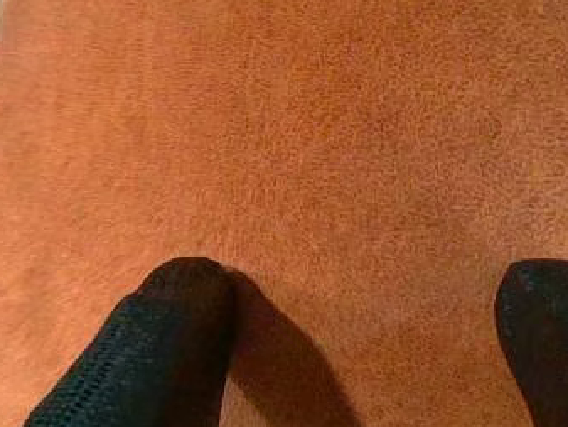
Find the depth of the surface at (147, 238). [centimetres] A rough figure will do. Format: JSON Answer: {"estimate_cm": 12}
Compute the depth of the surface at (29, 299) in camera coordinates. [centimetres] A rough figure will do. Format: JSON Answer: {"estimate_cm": 13}
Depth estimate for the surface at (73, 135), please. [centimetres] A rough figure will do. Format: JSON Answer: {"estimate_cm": 13}
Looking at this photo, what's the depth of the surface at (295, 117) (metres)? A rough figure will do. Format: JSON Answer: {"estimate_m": 0.11}
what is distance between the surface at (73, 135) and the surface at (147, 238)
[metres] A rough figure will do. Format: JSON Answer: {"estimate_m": 0.03}
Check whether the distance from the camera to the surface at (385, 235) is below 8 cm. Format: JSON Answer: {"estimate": false}
